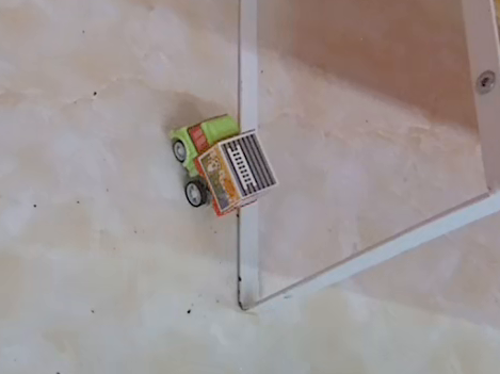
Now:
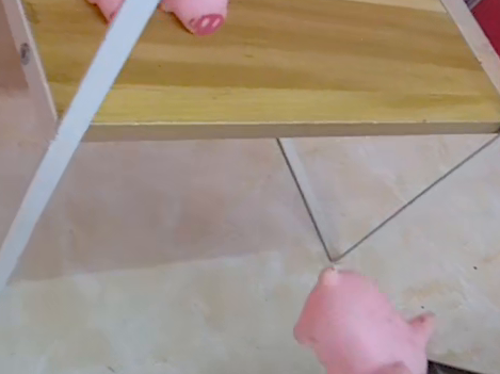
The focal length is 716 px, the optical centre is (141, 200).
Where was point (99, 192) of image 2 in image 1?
[388, 212]
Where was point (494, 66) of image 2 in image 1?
out of view
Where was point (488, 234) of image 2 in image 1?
out of view
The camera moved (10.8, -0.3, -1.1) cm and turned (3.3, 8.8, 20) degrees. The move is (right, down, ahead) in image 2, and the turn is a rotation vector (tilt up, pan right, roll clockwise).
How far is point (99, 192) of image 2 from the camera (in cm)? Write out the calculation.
Match in image 1: (388, 212)
Lens distortion: small
Without the rotation = (388, 212) rotated by (-3.3, -8.8, -20) degrees = (269, 188)
Disparity in x = 269 − 99 = 170 px
Pixels from centre = 269 − 141 = 128 px
Depth = (focal length × move right − pixels from centre × move ahead) ÷ disparity = (716 × 10.8 − 128 × (-1.1)) ÷ 170 = (7732.8 − (-140.8)) ÷ 170 = 7873.6 ÷ 170 = 46.3 cm
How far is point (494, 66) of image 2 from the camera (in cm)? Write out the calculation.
Match in image 1: out of view, so can't triangulate
Depth by eye ≈ 80.2 cm
